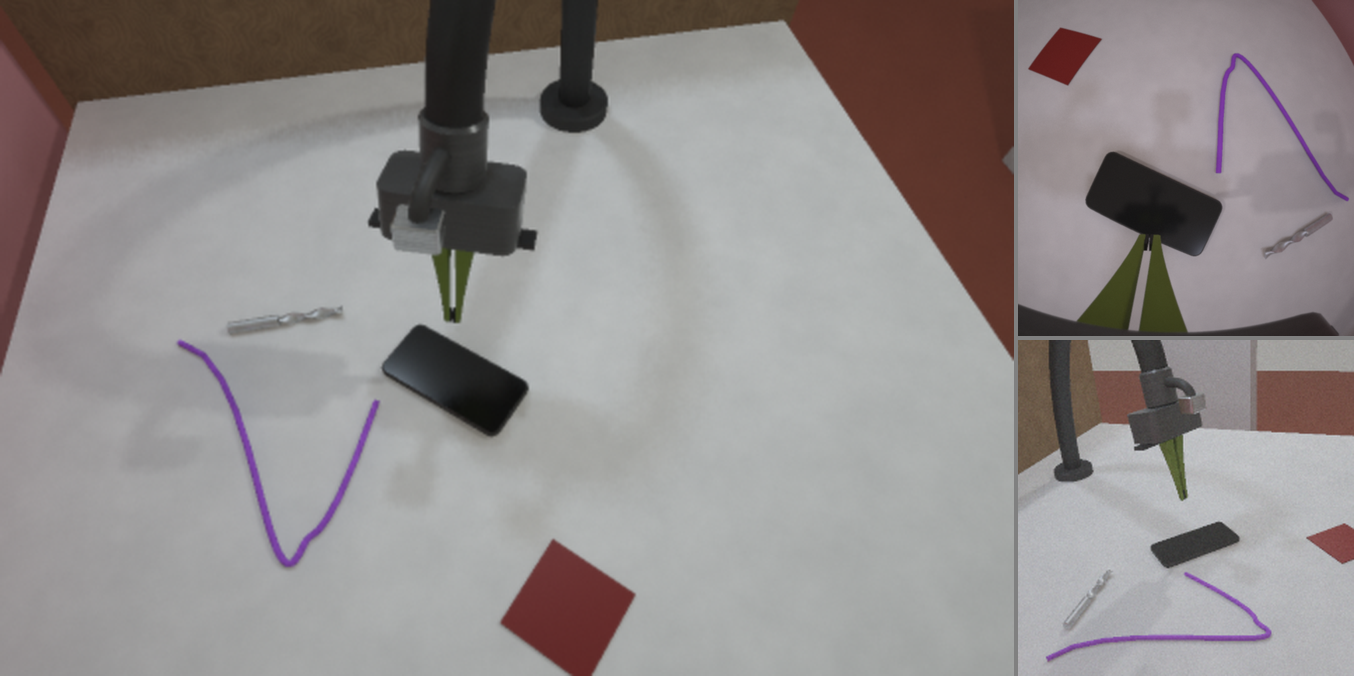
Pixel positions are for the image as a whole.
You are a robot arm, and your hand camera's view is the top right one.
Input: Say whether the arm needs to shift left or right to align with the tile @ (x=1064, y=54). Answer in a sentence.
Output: The tile @ (x=1064, y=54) is positioned to the gripper's left.
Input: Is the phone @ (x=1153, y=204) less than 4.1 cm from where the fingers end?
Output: No
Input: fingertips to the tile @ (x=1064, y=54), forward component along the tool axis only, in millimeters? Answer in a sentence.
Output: Along the gripper's pointing direction, the tile @ (x=1064, y=54) lies ahead of the fingertips by 117 mm.
